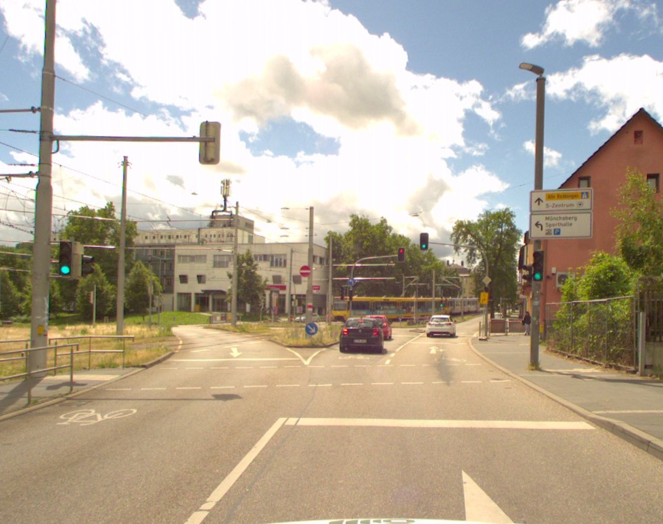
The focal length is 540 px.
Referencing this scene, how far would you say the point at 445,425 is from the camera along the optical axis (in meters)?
7.19

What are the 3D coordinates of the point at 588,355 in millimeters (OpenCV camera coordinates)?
(8137, 2918, 16367)

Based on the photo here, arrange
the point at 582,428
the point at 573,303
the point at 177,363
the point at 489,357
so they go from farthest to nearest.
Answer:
the point at 573,303 > the point at 489,357 > the point at 177,363 > the point at 582,428

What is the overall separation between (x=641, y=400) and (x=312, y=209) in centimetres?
2003

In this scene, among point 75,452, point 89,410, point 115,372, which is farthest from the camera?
point 115,372

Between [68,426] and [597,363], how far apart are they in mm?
13996

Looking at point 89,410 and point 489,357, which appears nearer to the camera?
point 89,410

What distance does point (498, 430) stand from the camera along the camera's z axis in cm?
684

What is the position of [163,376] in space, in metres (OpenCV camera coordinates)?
(-4.12, 2.83, 13.45)

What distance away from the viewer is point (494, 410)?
8417 mm

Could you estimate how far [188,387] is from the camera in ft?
37.4

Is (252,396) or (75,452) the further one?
(252,396)

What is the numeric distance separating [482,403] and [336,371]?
554 cm

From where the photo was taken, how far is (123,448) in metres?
6.28

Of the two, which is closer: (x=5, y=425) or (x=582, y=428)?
(x=582, y=428)

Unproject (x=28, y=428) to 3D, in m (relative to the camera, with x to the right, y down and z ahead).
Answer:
(-4.12, 2.26, 7.47)

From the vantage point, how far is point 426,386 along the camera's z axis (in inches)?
436

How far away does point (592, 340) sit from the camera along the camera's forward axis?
15.9 metres

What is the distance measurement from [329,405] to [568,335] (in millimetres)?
12983

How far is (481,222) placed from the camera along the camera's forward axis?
60.0 m

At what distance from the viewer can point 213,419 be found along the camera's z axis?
787 centimetres

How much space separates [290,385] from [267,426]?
14.2 feet

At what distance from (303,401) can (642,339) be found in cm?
861
